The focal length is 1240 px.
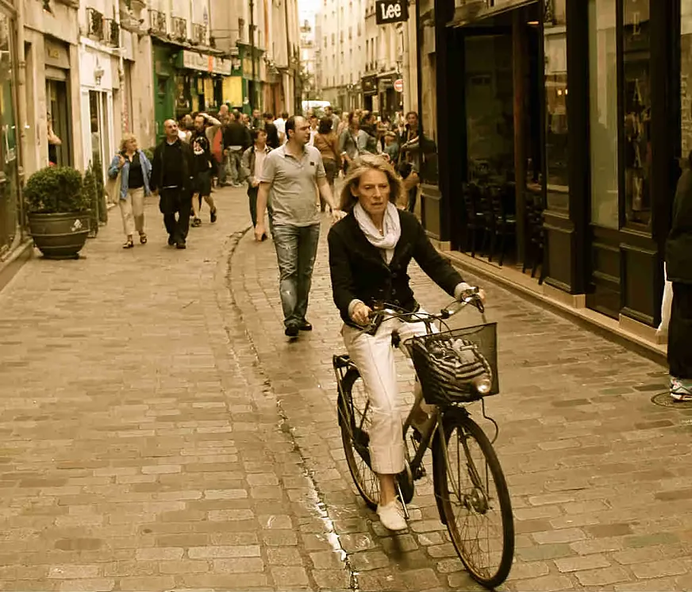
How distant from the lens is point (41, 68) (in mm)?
20328

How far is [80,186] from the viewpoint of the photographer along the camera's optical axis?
53.0ft

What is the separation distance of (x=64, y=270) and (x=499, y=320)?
646 centimetres

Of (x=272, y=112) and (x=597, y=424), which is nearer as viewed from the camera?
(x=597, y=424)

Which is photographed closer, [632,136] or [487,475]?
[487,475]

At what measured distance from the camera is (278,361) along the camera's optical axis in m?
9.53

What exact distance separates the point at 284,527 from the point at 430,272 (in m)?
1.33

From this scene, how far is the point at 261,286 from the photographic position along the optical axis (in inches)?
545

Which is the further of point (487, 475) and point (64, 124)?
point (64, 124)

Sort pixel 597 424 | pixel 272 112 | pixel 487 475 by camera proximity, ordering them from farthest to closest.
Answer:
1. pixel 272 112
2. pixel 597 424
3. pixel 487 475

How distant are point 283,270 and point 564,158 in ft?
9.07

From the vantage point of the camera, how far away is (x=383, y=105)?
62031 millimetres

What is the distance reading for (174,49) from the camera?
3716cm

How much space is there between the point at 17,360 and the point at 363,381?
495 cm

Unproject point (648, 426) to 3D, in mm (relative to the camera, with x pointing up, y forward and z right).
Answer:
(-751, 7152, 1741)

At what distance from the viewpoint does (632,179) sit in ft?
31.9

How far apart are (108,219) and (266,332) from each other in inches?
496

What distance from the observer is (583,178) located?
35.4 ft

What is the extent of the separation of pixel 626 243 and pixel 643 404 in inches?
93.8

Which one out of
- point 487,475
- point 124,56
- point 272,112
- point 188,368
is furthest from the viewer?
point 272,112

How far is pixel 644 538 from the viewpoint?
533 centimetres

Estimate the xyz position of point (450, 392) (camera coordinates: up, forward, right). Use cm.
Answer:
(-36, 465, 39)

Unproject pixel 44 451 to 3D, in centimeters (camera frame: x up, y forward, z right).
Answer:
(-88, 698, -169)
